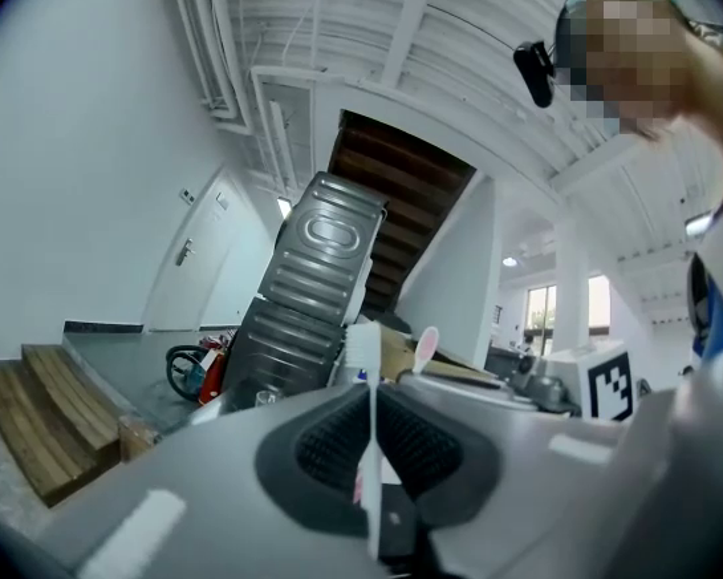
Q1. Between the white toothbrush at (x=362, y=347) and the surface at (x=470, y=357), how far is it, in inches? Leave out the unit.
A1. 49.1

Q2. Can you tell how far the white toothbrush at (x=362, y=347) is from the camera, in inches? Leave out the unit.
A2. 4.2

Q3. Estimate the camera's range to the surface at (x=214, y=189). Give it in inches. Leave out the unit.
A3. 75.0

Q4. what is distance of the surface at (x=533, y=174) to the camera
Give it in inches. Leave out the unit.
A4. 46.2

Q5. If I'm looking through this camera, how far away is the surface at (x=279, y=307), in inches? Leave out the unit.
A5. 38.1

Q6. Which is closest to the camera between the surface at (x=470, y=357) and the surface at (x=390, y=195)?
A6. surface at (x=470, y=357)

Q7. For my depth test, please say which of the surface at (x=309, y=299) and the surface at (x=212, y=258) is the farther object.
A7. surface at (x=212, y=258)

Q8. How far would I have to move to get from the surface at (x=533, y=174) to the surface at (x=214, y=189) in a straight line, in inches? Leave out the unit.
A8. 127.4

